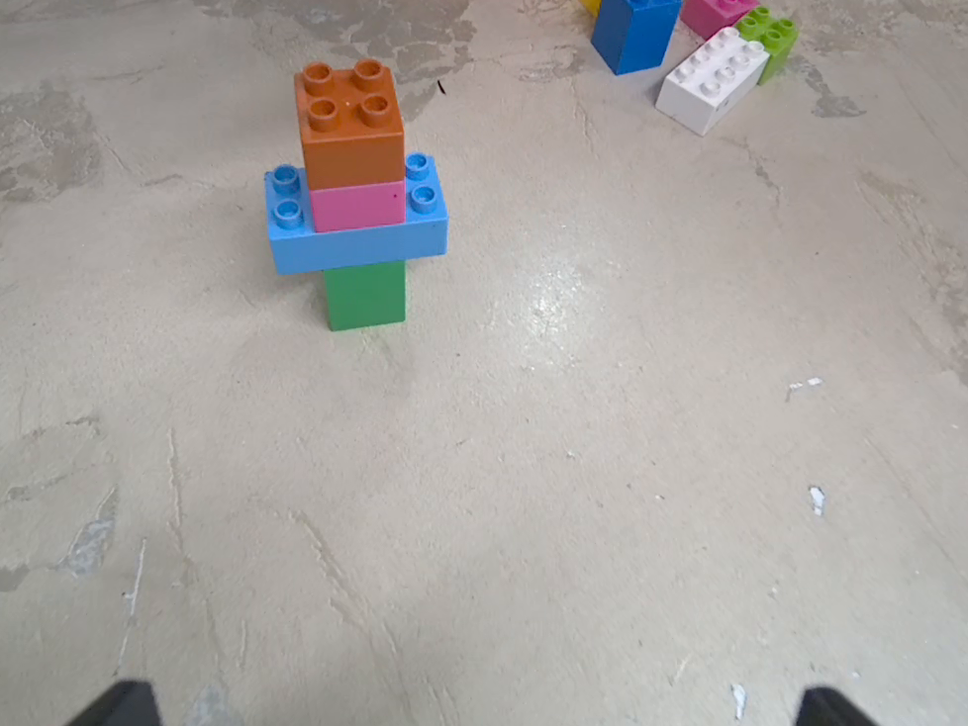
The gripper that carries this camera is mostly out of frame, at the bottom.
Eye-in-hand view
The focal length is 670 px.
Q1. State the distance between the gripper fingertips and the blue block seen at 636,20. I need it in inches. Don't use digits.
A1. fourteen inches

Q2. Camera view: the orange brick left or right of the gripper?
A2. left

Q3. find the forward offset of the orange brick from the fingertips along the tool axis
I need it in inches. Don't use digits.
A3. six inches

